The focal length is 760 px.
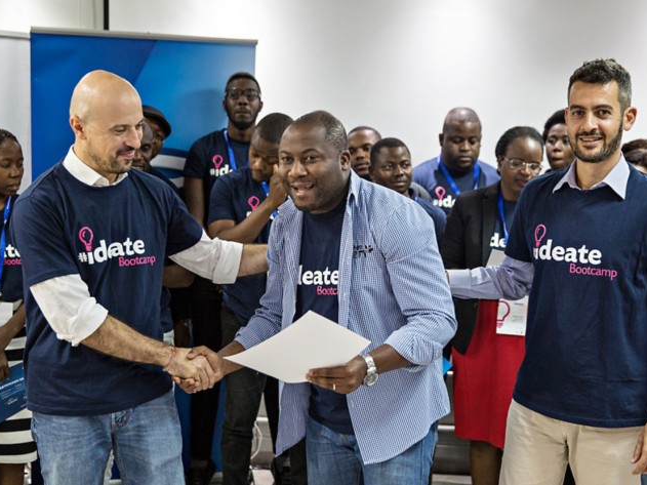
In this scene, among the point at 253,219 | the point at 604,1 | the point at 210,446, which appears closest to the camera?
the point at 253,219

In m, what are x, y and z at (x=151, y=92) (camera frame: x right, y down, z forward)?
(-1.09, -0.94, 4.79)

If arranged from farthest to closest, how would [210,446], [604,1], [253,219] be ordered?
[604,1]
[210,446]
[253,219]

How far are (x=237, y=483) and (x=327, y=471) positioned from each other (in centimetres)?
158

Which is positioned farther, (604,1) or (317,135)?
(604,1)

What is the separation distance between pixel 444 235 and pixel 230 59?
1959mm

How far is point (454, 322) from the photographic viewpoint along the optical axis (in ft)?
7.79

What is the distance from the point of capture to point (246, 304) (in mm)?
3916

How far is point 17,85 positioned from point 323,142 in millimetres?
3270

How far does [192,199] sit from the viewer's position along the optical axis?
179 inches

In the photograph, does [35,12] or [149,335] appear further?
[35,12]

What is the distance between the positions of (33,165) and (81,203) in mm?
2394

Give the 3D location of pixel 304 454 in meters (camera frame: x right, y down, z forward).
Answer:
(-0.08, 0.92, 3.30)

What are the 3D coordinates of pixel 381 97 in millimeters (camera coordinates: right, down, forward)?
(465, -1151, 6057)

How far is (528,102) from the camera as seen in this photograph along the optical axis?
6.03 meters

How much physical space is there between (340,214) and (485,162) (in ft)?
11.6

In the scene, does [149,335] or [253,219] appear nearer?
[149,335]

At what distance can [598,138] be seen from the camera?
2399 mm

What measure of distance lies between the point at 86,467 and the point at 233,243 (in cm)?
97

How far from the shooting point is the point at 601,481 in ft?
7.89

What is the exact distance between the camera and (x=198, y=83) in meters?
4.86

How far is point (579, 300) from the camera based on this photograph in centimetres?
240

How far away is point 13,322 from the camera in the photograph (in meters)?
3.53
